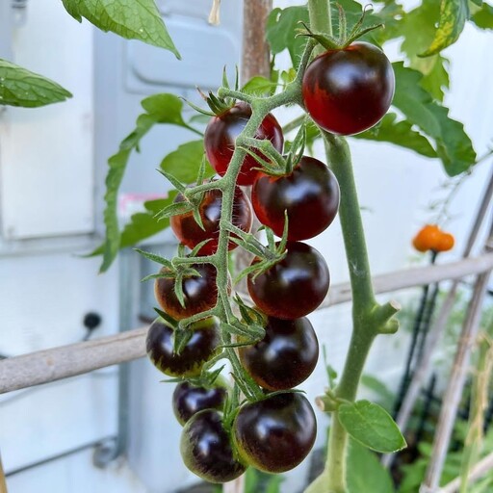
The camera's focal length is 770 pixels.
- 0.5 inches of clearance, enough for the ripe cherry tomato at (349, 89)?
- nope
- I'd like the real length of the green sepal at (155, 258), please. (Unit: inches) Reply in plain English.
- In the real world, the longest dimension of the green sepal at (155, 258) is about 0.6 inches.
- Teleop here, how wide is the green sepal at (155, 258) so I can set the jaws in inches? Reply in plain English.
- The physical width of the green sepal at (155, 258) comes out to 0.1 inches.
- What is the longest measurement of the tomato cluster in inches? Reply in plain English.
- At full length, the tomato cluster measures close to 6.0 inches.
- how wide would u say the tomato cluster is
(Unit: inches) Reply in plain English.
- The tomato cluster is roughly 2.1 inches across.
